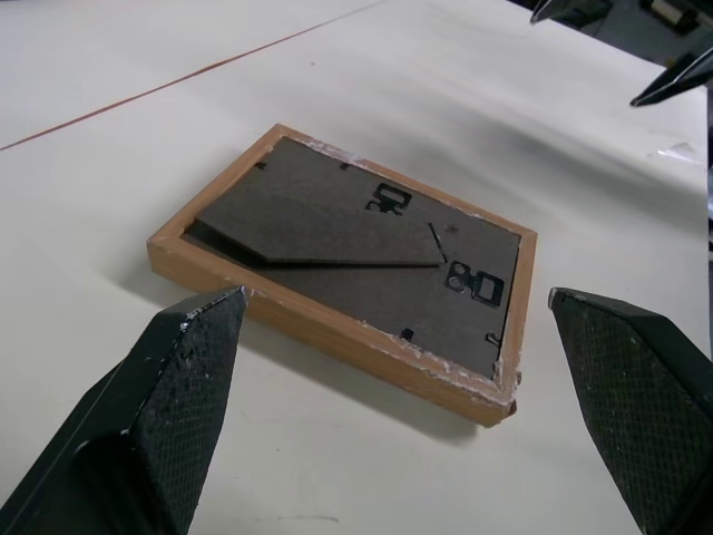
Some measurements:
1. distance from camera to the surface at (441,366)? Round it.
Roughly 0.17m.
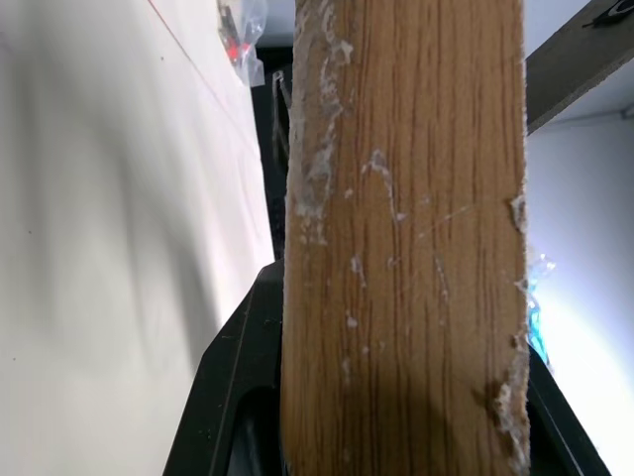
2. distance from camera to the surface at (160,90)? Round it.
Roughly 0.29m.
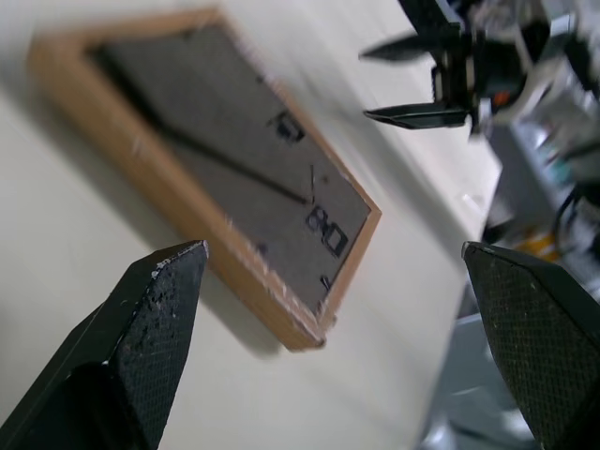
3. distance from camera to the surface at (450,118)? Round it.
Roughly 0.28m.
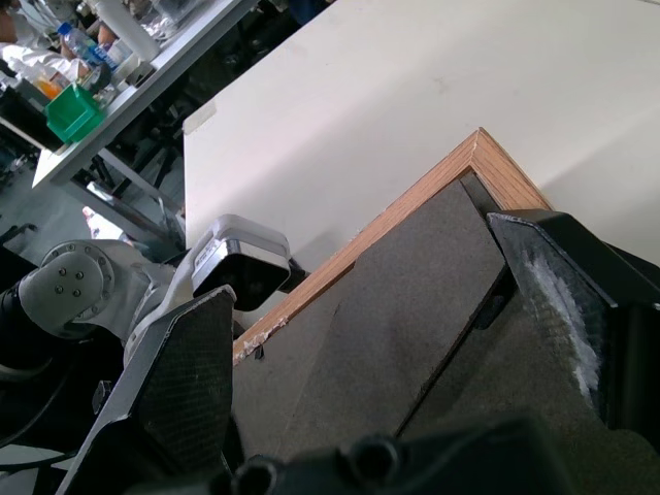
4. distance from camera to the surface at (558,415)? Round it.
Roughly 0.09m.
